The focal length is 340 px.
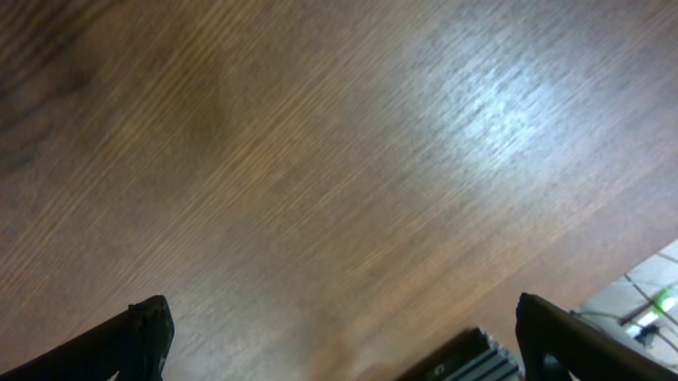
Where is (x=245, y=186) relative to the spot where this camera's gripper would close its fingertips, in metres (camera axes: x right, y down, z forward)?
(-0.050, -0.036, 0.097)

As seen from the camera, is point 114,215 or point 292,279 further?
point 292,279

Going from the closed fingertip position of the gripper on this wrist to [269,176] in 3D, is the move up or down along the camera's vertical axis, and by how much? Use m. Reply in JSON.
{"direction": "up", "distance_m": 0.042}

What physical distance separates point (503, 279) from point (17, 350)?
343mm

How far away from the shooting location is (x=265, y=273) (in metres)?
0.224

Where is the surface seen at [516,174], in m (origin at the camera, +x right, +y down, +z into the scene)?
(0.115, -0.010, 0.219)

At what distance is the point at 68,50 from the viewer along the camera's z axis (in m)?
0.147

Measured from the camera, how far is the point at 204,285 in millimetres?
221

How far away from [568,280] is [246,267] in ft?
0.848

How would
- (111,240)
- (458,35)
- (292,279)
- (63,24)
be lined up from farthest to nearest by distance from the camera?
1. (292,279)
2. (111,240)
3. (458,35)
4. (63,24)

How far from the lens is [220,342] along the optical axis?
9.80 inches

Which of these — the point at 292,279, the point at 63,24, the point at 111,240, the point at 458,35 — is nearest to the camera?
the point at 63,24

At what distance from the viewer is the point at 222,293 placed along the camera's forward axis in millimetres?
227

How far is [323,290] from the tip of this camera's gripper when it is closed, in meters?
0.150

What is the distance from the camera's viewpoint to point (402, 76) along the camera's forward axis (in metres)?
0.177

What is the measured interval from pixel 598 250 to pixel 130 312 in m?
0.318

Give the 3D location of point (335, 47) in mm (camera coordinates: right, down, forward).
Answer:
(0, -68, 165)

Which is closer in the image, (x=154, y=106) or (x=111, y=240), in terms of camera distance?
(x=154, y=106)

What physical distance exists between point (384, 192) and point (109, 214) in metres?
0.155

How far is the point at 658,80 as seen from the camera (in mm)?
203

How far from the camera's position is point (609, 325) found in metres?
1.046

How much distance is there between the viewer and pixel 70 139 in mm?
164

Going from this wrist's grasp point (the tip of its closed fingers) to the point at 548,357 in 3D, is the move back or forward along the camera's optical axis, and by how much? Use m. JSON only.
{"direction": "back", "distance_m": 0.021}

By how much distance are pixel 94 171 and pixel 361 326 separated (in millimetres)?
206

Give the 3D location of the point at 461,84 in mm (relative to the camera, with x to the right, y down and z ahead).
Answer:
(67, -56, 184)

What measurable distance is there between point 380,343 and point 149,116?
236 mm

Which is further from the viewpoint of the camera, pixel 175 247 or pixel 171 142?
pixel 175 247
